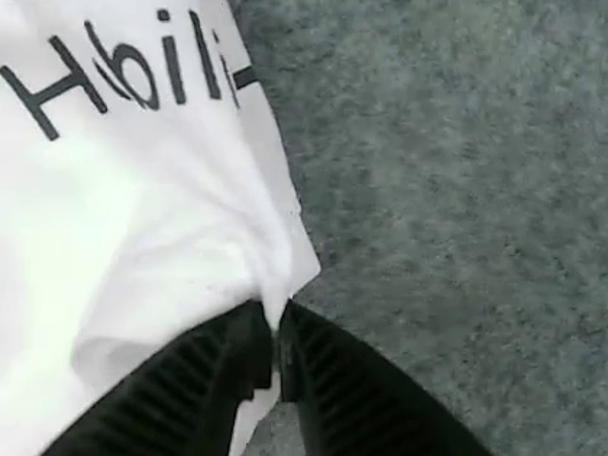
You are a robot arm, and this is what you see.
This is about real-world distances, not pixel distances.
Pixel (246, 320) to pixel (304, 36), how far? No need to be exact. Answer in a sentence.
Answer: I'd say 9 cm.
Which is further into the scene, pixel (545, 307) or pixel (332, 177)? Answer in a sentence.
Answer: The more distant is pixel (545, 307).
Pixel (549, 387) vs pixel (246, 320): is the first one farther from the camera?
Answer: Yes.
